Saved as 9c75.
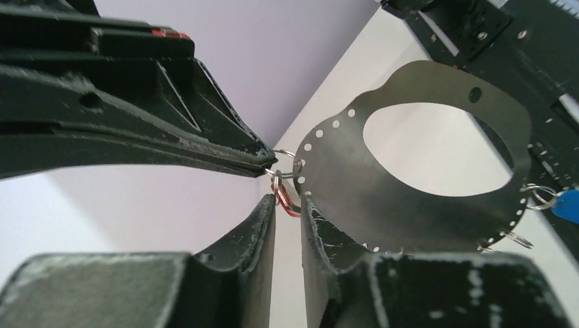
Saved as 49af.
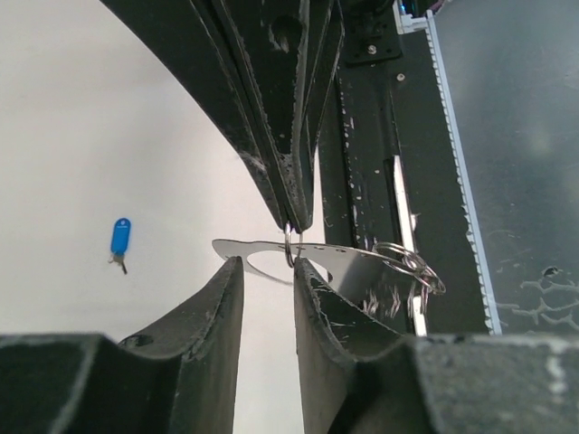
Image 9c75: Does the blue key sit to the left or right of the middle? right
